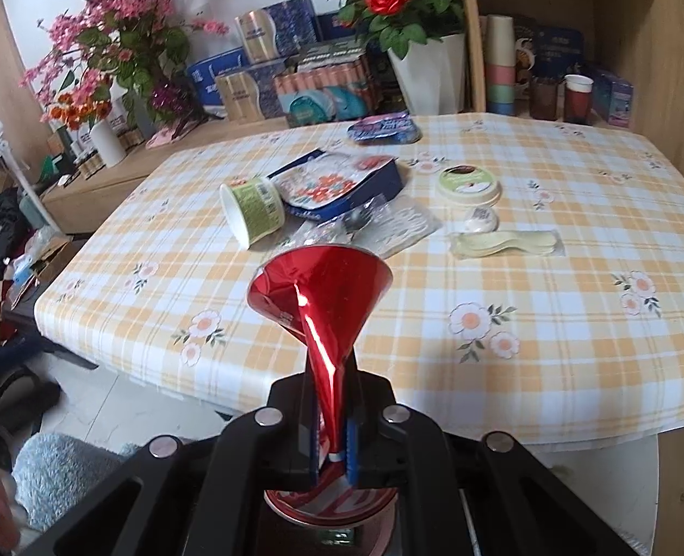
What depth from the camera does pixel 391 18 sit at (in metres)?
0.473

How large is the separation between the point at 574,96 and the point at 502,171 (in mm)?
354

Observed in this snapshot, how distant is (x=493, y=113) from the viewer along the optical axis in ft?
1.867

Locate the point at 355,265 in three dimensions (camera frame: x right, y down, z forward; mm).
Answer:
(4, -4, 103)

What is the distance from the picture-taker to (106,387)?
35.02 inches

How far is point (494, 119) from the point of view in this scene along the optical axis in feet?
1.819

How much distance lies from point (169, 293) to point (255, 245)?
129mm

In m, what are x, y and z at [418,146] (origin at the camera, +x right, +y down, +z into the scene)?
(0.130, -0.218, 0.518)

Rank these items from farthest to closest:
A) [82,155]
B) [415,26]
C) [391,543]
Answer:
1. [82,155]
2. [415,26]
3. [391,543]

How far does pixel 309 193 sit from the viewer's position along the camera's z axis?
405 millimetres

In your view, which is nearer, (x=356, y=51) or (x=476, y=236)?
(x=476, y=236)

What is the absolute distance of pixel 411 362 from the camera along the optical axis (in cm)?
26.8

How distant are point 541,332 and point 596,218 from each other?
204mm

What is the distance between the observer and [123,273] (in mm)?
444

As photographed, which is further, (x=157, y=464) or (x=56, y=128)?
(x=56, y=128)

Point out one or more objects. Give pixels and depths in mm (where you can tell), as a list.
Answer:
- grey rug (60, 474)
- checked table (598, 312): 250 mm
- crushed red cola can (321, 295): 92 mm
- plastic spoon pack (506, 246): 319 mm
- blue snack bag (383, 129): 544 mm
- tipped paper cup (253, 208): 367 mm

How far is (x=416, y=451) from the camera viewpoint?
6.2cm

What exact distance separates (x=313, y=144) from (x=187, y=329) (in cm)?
41.9
